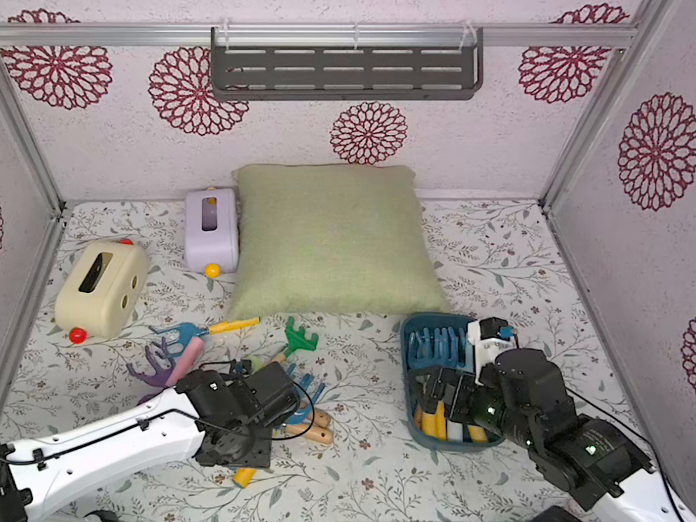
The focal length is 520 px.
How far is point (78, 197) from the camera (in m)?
1.274
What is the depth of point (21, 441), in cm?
45.5
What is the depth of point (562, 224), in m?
1.259
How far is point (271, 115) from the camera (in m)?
1.120
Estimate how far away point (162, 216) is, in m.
1.224
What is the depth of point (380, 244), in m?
1.001
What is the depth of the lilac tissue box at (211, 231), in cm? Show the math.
Edges: (185, 231), (237, 231)
True size: about 10.8 cm
Apparent size = 237 - 185 = 52 px
Depth = focal length * true size / apparent size = 520 * 10.8 / 52 = 108.0 cm
